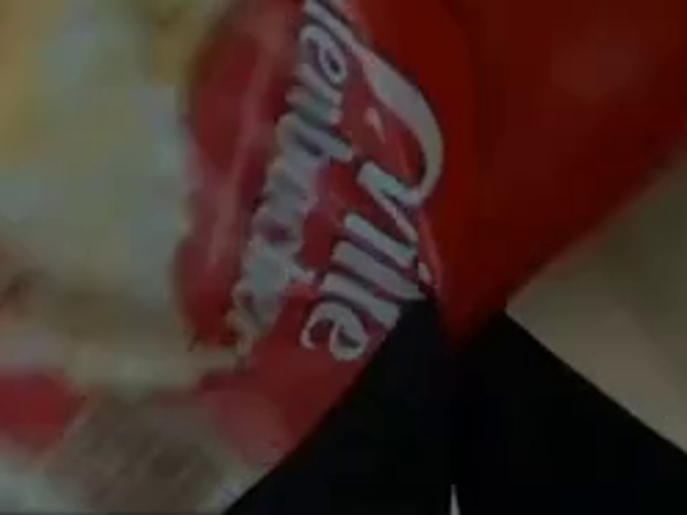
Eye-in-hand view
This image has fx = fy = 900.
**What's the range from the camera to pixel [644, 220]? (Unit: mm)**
About 110 millimeters.

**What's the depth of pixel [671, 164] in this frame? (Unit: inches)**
About 4.1 inches.

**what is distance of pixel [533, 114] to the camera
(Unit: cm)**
About 9.9 centimeters.

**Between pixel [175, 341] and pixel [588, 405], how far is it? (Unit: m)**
About 0.082 meters.

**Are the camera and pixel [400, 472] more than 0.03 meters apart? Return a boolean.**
True

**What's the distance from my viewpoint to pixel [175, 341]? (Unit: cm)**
About 14.5 centimeters.

